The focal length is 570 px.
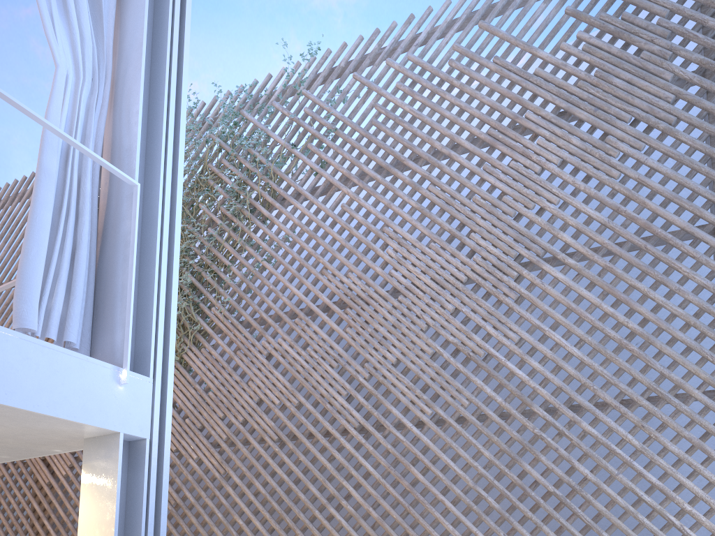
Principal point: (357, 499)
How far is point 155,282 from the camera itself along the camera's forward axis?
5.11 ft

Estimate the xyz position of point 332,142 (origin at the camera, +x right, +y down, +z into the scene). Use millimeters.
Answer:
(-150, -2155, 3468)

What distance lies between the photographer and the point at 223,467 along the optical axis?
354cm

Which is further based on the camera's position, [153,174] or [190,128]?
[190,128]

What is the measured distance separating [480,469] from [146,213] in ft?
6.08

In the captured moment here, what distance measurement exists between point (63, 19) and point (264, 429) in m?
2.17

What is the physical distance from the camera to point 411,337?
3.10 metres

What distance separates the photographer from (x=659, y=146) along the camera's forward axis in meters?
2.68

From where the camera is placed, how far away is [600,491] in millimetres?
2672

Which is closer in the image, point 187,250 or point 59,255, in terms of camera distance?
point 59,255

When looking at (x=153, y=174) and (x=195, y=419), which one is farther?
(x=195, y=419)

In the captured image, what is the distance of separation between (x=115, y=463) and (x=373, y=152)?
2.87 m

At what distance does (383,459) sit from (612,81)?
215cm

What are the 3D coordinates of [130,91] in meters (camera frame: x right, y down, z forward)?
(-0.62, -1.12, 1.57)

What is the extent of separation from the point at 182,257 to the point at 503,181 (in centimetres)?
214

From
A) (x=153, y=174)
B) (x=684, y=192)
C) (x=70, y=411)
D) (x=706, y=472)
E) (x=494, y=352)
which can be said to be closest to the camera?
(x=70, y=411)

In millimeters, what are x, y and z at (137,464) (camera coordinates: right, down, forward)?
(-577, -91, 1510)

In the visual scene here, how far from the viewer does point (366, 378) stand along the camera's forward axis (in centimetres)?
320

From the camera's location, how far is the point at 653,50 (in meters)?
2.74

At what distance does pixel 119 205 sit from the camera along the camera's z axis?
5.06ft

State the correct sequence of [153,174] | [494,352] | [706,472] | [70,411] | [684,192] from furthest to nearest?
1. [684,192]
2. [494,352]
3. [706,472]
4. [153,174]
5. [70,411]

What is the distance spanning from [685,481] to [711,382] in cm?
44

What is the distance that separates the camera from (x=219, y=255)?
374 centimetres
